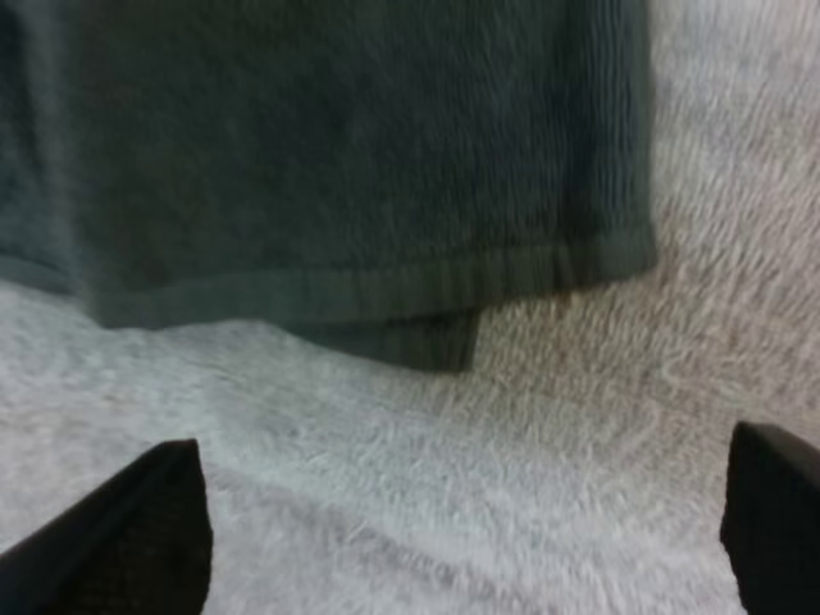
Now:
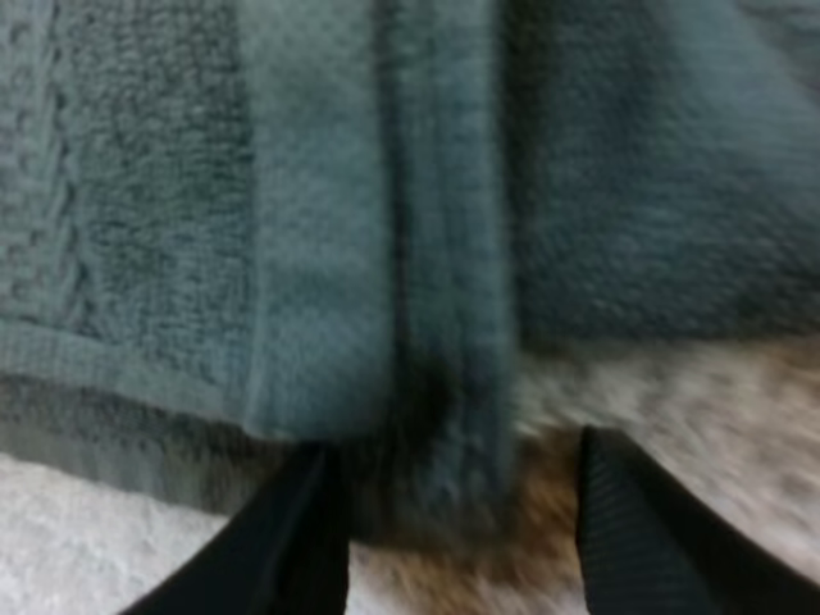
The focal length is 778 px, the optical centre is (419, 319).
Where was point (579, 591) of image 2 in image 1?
out of view
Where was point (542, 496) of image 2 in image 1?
out of view
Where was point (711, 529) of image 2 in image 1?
on the gripper
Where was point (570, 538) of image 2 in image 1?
out of view
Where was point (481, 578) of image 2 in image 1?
out of view
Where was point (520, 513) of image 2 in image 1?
out of view
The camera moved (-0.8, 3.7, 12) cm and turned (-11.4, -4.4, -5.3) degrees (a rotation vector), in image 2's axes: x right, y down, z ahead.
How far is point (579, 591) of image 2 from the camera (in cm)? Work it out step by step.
Match in image 1: out of view, so can't triangulate
Estimated depth ≈ 12.3 cm
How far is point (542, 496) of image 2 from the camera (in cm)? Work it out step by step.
Match in image 1: out of view, so can't triangulate
Estimated depth ≈ 12.3 cm
